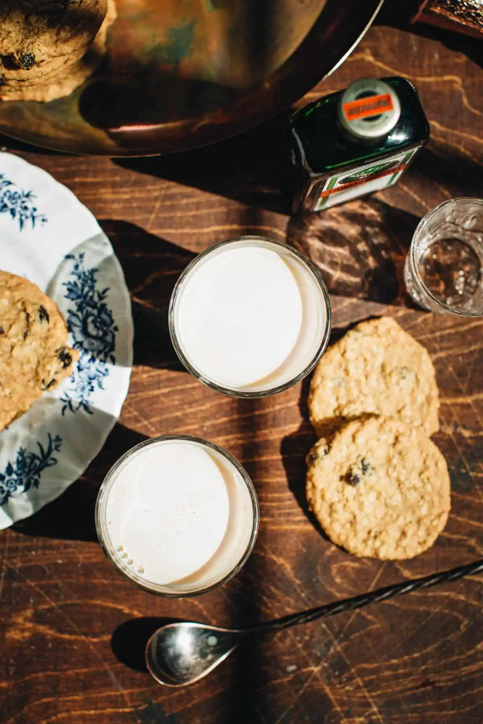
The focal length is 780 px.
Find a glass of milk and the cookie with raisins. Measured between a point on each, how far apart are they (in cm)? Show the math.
Glass of milk: at (176, 516), depth ≈ 38.7 cm
Cookie with raisins: at (379, 488), depth ≈ 41.3 cm
Offset in the image plane ≈ 10.5 cm
Depth offset = 41.3 - 38.7 = 2.6 cm
Distance = sqrt(offset in the image plane^2 + depth offset^2) = sqrt(10.5^2 + 2.6^2) = 10.8 cm
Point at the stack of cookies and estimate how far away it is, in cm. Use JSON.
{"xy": [378, 445], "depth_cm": 41.1}
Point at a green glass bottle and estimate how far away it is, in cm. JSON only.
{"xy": [356, 142], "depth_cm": 36.1}
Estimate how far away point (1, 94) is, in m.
0.37
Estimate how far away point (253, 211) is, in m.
0.42
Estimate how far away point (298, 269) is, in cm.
39.3
